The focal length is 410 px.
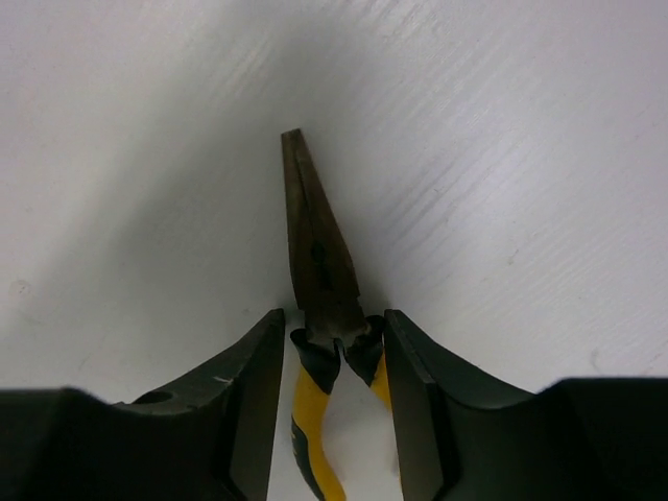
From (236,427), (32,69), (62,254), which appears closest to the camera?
(236,427)

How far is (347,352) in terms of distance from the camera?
0.469ft

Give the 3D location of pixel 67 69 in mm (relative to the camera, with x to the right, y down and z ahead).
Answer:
(-74, -50, 110)

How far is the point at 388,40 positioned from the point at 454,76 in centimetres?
2.2

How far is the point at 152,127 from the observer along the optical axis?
11.8cm

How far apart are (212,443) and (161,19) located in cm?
10.4

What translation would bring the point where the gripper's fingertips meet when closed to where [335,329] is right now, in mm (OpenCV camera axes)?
(1, 2, -9)

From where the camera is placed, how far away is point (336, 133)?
4.80 inches

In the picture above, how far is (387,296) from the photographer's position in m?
0.148

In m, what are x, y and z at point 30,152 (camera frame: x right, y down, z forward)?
(-0.091, -0.030, 0.119)

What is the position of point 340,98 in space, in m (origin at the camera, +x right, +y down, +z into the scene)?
(0.000, -0.045, 0.118)

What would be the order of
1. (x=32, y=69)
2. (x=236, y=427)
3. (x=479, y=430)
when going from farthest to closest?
(x=32, y=69)
(x=236, y=427)
(x=479, y=430)

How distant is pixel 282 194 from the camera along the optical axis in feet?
0.425

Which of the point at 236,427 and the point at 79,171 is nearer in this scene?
the point at 236,427

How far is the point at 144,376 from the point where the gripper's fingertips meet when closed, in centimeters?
7.8

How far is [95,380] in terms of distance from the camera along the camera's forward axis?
157mm

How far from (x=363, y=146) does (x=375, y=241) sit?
1.26 inches

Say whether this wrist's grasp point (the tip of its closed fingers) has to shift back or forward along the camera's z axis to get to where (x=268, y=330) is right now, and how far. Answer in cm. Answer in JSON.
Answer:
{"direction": "back", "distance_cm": 2.8}

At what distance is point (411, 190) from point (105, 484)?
0.111 meters

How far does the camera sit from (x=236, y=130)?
0.120 m

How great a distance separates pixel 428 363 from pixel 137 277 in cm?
10.2

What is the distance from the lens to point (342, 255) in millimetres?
130

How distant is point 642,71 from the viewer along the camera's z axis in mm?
120

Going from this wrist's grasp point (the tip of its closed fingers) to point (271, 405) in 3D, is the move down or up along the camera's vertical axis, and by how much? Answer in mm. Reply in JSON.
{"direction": "down", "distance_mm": 19}

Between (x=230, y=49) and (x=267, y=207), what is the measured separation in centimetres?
4.6

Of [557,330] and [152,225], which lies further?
[557,330]

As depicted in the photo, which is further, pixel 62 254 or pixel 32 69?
pixel 62 254
